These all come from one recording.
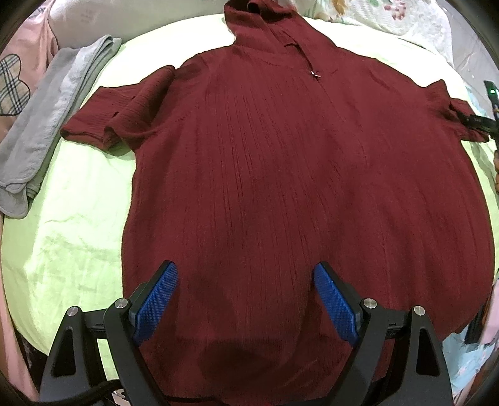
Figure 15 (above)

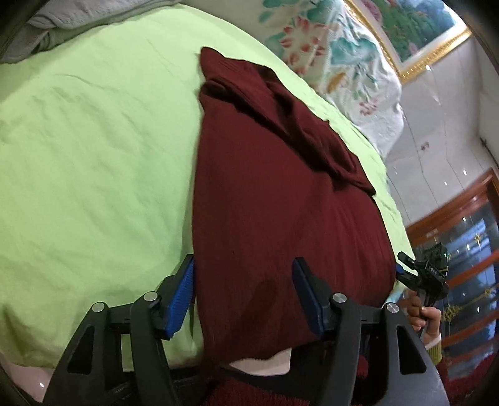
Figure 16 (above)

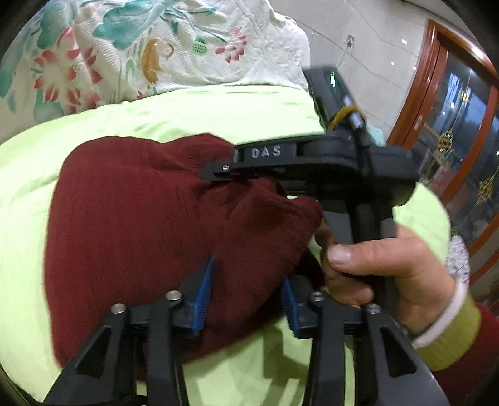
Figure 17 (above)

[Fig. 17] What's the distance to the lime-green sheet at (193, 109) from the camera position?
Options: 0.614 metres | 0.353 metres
0.353 metres
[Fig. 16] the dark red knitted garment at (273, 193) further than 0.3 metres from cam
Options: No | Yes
No
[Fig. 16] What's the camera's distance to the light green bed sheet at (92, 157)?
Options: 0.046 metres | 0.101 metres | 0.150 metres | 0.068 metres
0.101 metres
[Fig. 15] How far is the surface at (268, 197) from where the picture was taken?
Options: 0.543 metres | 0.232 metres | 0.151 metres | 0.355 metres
0.151 metres
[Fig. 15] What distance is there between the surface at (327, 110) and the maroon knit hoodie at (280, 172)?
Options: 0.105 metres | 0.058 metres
0.105 metres
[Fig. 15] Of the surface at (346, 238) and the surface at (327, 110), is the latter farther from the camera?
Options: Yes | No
Yes
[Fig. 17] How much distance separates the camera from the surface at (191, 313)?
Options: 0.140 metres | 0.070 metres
0.070 metres
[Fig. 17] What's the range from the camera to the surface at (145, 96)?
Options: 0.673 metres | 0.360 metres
0.360 metres
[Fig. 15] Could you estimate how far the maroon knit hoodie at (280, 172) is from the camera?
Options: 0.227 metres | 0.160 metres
0.160 metres
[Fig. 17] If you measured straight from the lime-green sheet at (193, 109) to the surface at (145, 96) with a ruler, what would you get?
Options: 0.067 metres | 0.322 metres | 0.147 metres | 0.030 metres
0.147 metres
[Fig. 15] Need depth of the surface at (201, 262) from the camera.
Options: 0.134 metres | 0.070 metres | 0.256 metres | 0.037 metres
0.134 metres
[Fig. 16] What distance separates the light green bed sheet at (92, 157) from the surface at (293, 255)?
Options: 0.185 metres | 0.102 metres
0.185 metres
